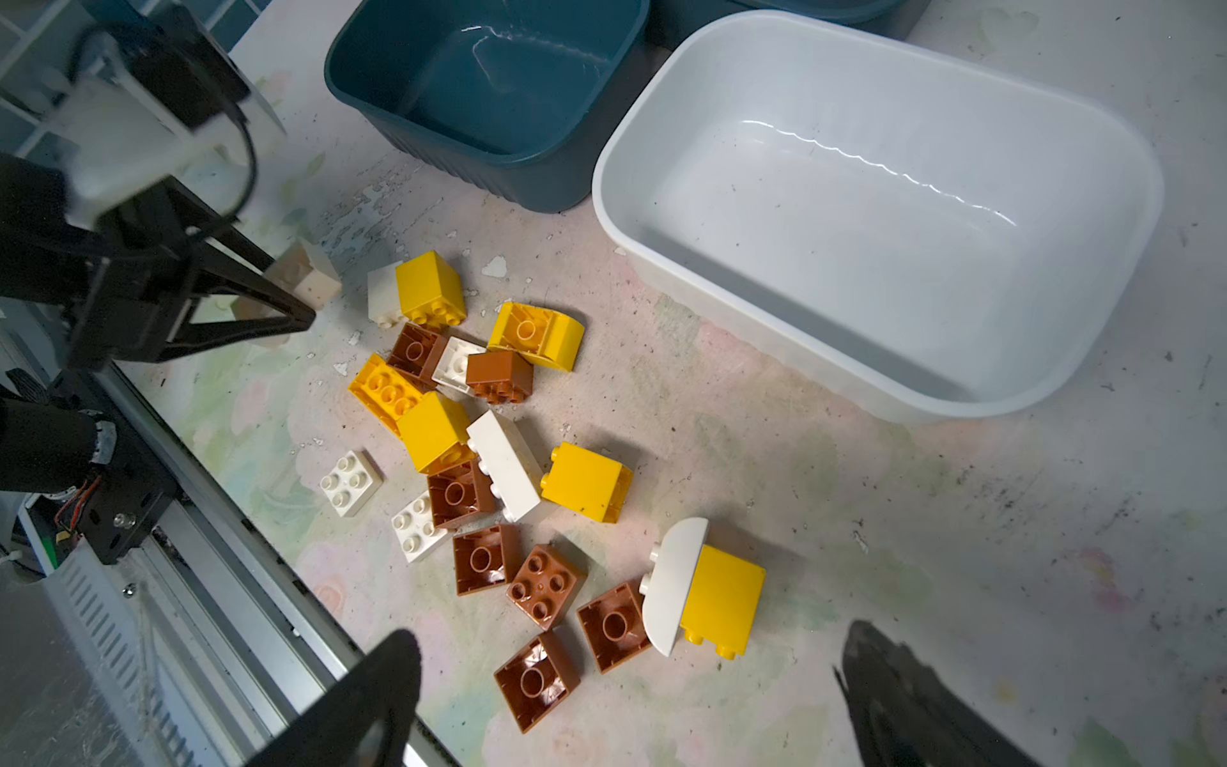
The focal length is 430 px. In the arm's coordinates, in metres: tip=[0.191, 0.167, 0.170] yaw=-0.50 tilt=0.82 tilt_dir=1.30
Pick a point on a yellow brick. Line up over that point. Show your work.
Yellow brick: pixel (726, 584)
Where the gripper would land: (680, 597)
Error right in the picture: about 0.022 m
Error up in the picture: about 0.005 m
Picture right, in the arm's axes = (cos(yaw), sin(yaw)) = (cos(-0.50), sin(-0.50)) = (0.878, -0.479)
Picture up, in the arm's axes = (-sin(yaw), cos(yaw)) = (0.479, 0.878)
Move = error right * picture right + error up * picture up = 0.022 * (0.878, -0.479) + 0.005 * (0.479, 0.878) = (0.022, -0.006) m
New position = tip + move = (0.191, 0.167) + (0.022, -0.006) = (0.213, 0.161) m
Distance to move = sqrt(0.022^2 + (-0.006)^2) = 0.023 m
Lined up before moving (within 0.02 m)? 0.023 >= 0.02, so no
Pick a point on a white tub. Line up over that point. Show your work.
White tub: pixel (896, 211)
Where the gripper would land: (680, 597)
Error right in the picture: about 0.140 m
Error up in the picture: about 0.206 m
Picture right, in the arm's axes = (cos(yaw), sin(yaw)) = (cos(-0.50), sin(-0.50)) = (0.878, -0.479)
Picture up, in the arm's axes = (-sin(yaw), cos(yaw)) = (0.479, 0.878)
Move = error right * picture right + error up * picture up = 0.140 * (0.878, -0.479) + 0.206 * (0.479, 0.878) = (0.222, 0.114) m
New position = tip + move = (0.191, 0.167) + (0.222, 0.114) = (0.413, 0.281) m
Distance to move = sqrt(0.222^2 + 0.114^2) = 0.250 m
Lined up before moving (within 0.02 m)? 0.250 >= 0.02, so no
